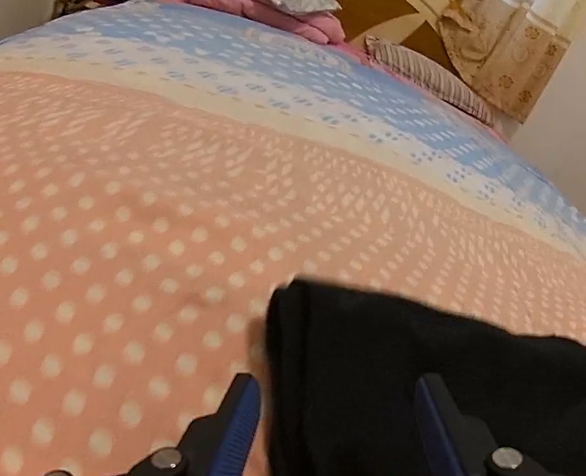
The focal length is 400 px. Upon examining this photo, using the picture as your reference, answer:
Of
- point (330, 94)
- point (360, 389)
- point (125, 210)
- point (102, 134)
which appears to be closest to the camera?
point (360, 389)

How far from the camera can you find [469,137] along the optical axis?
3.413 feet

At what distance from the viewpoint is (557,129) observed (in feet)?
6.479

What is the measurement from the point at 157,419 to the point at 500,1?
222.1 cm

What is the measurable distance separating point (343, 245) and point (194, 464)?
232mm

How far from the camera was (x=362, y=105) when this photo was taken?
71.2 centimetres

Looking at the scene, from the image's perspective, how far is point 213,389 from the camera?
6.33 inches

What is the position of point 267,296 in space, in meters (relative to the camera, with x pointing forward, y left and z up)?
(0.216, 0.014, -0.032)

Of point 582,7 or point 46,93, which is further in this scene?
point 582,7

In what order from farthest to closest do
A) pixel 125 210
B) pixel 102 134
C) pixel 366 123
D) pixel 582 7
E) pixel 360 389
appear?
pixel 582 7, pixel 366 123, pixel 102 134, pixel 125 210, pixel 360 389

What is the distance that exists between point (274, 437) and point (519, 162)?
134.8 cm

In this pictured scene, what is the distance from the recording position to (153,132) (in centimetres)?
32.0

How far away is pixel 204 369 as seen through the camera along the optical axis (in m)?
0.167

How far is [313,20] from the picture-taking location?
1.265 metres

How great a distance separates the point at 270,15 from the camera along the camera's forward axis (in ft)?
3.900

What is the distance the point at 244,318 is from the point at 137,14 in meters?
0.883

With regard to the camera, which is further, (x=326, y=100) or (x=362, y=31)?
(x=362, y=31)

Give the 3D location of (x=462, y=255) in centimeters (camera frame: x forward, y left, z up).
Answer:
(37.3, -17.2, -1.5)

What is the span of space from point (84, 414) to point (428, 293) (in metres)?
0.243

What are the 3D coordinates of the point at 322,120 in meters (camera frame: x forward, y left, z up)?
(0.514, -0.037, 0.159)

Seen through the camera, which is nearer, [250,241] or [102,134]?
[250,241]

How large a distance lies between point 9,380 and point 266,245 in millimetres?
169

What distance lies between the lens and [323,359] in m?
0.171
